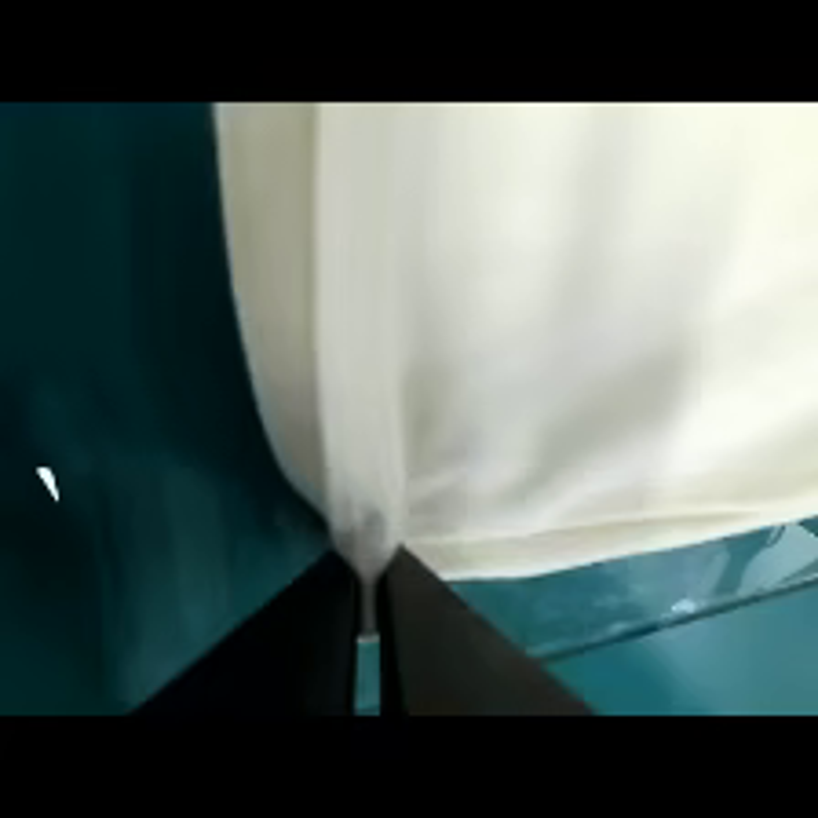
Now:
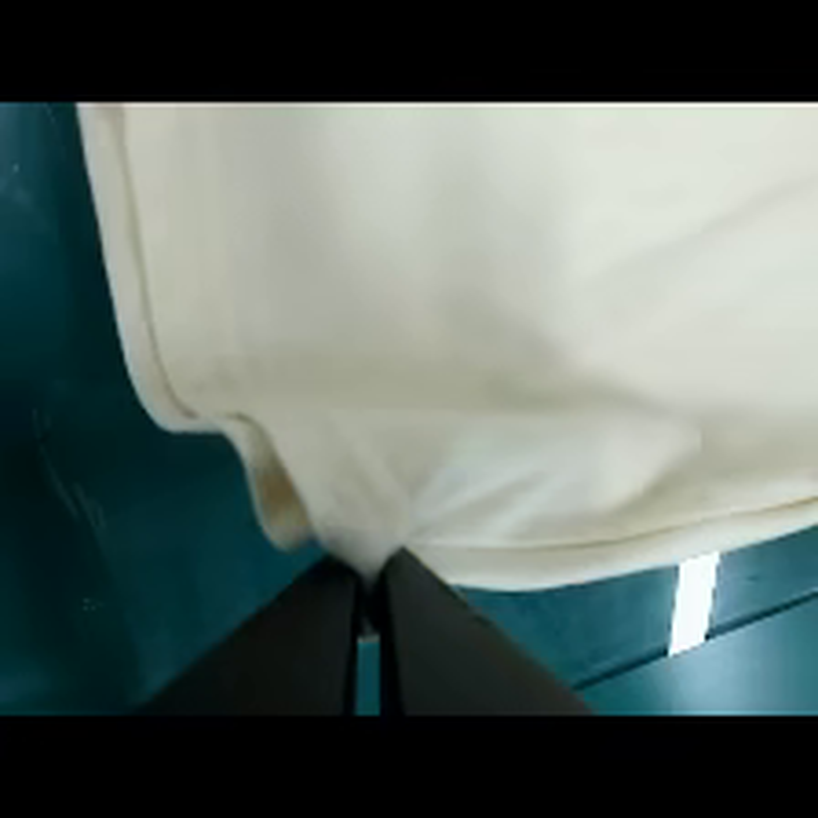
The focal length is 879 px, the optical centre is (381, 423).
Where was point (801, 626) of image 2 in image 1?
out of view
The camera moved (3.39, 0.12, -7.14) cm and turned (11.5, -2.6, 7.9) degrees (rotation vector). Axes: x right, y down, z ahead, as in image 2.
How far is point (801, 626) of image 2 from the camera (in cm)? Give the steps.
In image 1: out of view, so can't triangulate
Depth ≈ 31.5 cm
